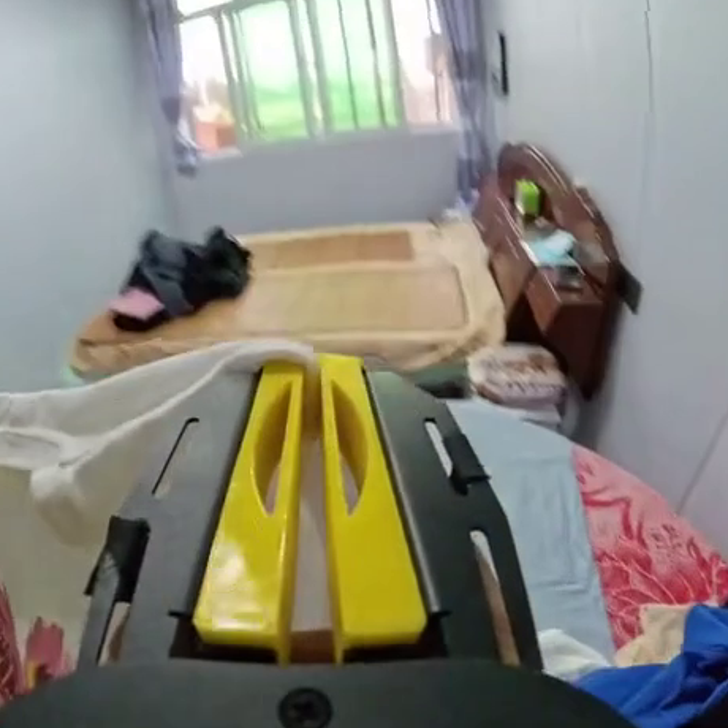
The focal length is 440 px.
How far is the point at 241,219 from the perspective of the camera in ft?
19.660

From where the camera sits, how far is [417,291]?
10.774ft

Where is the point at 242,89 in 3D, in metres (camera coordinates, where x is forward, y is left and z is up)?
(5.242, 1.560, 3.795)

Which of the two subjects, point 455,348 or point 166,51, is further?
point 166,51

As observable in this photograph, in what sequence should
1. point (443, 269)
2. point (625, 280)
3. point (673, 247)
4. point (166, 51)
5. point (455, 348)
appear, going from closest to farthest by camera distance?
point (673, 247)
point (625, 280)
point (455, 348)
point (443, 269)
point (166, 51)

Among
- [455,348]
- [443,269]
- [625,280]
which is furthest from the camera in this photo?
[443,269]

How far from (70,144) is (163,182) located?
180.9 cm

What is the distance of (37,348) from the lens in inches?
150.18

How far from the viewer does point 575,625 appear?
75.1cm

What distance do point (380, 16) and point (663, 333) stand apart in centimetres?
528.5

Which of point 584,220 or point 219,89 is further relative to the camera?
point 219,89

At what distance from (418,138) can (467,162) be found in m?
0.714

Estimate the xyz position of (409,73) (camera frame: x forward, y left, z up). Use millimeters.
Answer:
(5078, -678, 3772)

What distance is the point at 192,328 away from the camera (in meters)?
3.102

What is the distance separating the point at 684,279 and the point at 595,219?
35.77 inches

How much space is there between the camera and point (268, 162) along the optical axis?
5.614 m

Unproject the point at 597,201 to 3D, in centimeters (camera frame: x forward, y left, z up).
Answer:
(237.0, -141.2, 96.3)

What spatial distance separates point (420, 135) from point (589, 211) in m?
3.710

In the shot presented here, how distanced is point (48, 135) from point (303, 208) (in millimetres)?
3400

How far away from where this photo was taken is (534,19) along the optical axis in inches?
114.32

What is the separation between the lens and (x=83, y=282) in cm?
443.6

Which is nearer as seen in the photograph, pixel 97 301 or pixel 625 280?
pixel 625 280

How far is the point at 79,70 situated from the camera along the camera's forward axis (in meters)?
3.887
